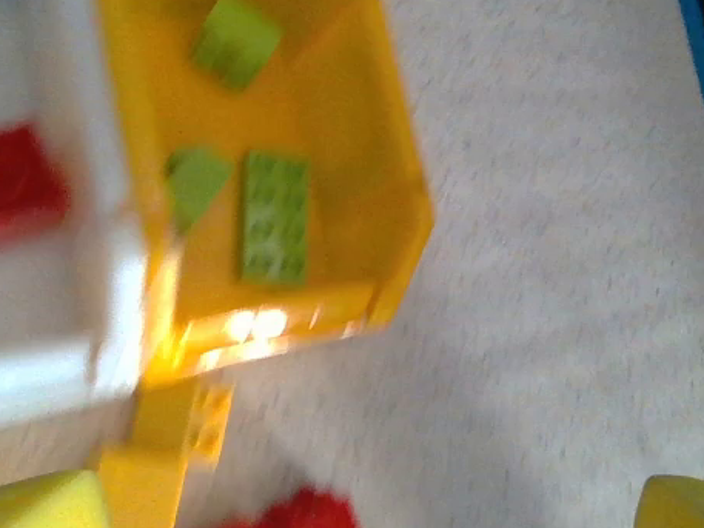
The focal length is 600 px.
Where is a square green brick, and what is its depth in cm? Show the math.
Pixel: (239, 37)
Opposite edges: (205, 21), (267, 62)
Span in pixels = sqrt((267 - 205)^2 + (62 - 21)^2) = 74 px
Actual span ≈ 3.1 cm
Depth = focal length * actual span / span in pixels = 600 * 3.1 / 74 = 25.1 cm
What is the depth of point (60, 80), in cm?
19.9
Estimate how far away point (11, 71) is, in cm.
24.5
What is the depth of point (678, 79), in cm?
53.6
